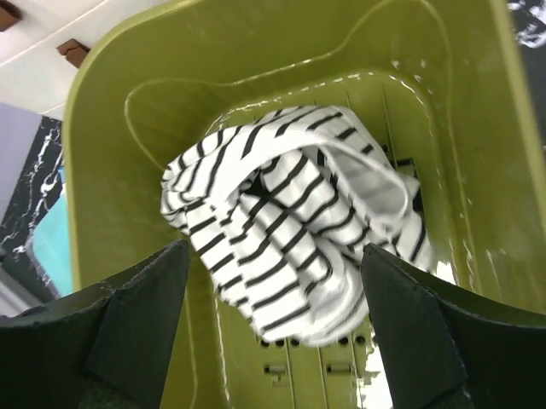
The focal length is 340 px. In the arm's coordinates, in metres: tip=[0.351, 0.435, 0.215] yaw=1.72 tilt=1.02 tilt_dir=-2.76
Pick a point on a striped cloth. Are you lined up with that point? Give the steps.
Striped cloth: pixel (279, 199)
Going straight down, the gripper lands at: (324, 248)
Gap right in the image: about -0.031 m
Gap up in the image: about 0.037 m
Image right, in the arm's axes = (cos(yaw), sin(yaw)) = (cos(1.72), sin(1.72)) = (-0.149, 0.989)
Image up, in the arm's axes = (-sin(yaw), cos(yaw)) = (-0.989, -0.149)
Move = gap right * image right + gap up * image up = -0.031 * (-0.149, 0.989) + 0.037 * (-0.989, -0.149) = (-0.032, -0.036) m
Goal = tip + move = (0.351, 0.435) + (-0.032, -0.036) = (0.319, 0.399) m
Distance to move = sqrt((-0.032)^2 + (-0.036)^2) = 0.048 m
Lined up (within 0.02 m)? 0.048 >= 0.02, so no
